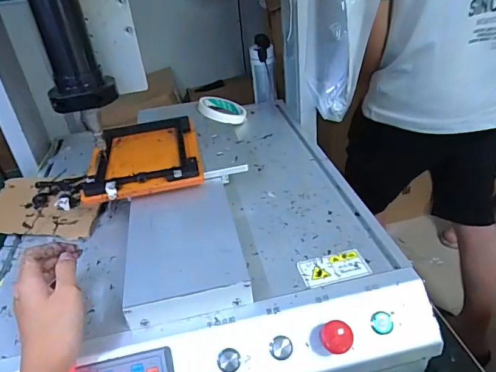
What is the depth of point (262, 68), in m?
0.837
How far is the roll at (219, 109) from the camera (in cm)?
77.5
